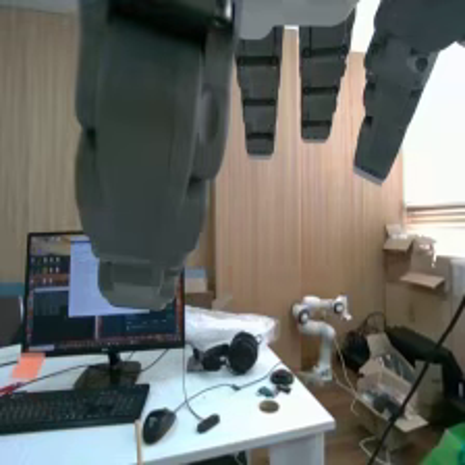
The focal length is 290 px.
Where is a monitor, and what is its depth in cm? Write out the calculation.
Pixel: (67, 312)
Endpoints: (26, 307), (184, 312)
Apparent size = √((184 - 26)² + (312 - 307)²) = 158 px
Physical size ≈ 53.0 cm
Depth = focal length · physical size / apparent size = 290 · 53.0 / 158 = 97.3 cm
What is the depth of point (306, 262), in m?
2.86
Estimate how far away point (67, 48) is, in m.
2.47
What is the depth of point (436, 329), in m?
2.54
